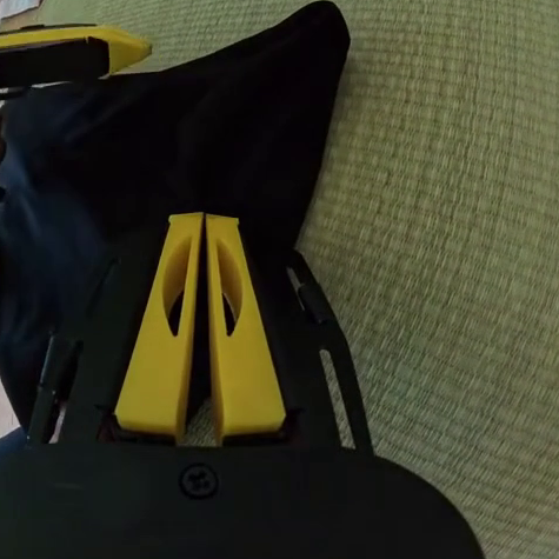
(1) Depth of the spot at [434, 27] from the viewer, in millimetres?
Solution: The spot at [434, 27] sits about 160 millimeters away.
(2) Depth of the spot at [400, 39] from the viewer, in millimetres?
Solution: 170 millimeters or so.
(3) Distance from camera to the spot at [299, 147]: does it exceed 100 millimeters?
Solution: Yes
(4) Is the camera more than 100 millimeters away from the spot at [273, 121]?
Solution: Yes
